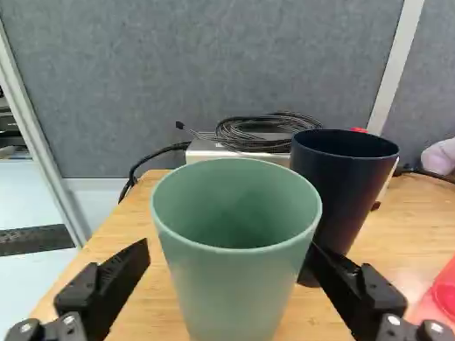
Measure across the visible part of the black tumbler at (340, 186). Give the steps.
Actual size ≈ 7.7 cm
Endpoints: (291, 162), (373, 203)
Apparent size = sqrt((373 - 291)^2 + (203 - 162)^2) = 92 px
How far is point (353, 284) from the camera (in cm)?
12.3
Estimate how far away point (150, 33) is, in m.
0.428
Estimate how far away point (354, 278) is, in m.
0.128
